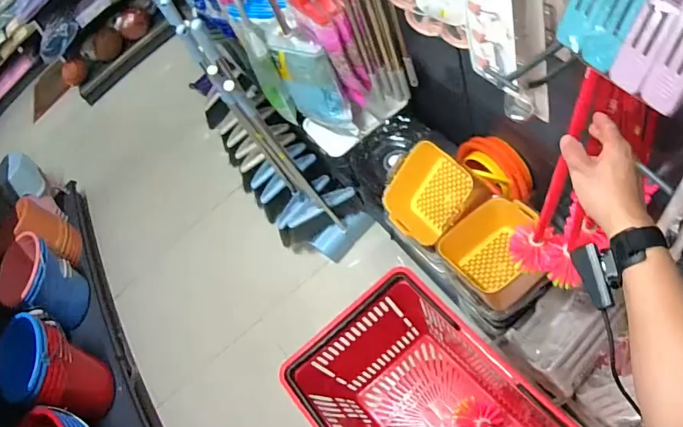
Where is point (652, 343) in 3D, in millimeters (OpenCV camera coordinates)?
(246, 114, 317)

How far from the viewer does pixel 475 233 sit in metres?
1.171

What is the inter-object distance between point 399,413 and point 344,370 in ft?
0.566

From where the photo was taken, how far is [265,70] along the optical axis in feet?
4.763

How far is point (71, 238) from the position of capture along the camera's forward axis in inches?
81.91

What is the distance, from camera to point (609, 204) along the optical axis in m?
0.408

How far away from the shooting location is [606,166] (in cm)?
42.4

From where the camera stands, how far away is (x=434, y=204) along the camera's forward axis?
1288 mm

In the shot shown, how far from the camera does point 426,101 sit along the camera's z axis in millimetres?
1448

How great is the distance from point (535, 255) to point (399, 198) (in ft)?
1.820

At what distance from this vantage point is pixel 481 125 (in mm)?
1424

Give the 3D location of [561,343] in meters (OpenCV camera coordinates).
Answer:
(0.499, 0.315, 1.001)

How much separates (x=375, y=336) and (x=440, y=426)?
0.242 meters

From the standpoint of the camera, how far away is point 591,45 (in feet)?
0.896

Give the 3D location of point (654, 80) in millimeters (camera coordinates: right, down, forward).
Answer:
(189, -81, 236)
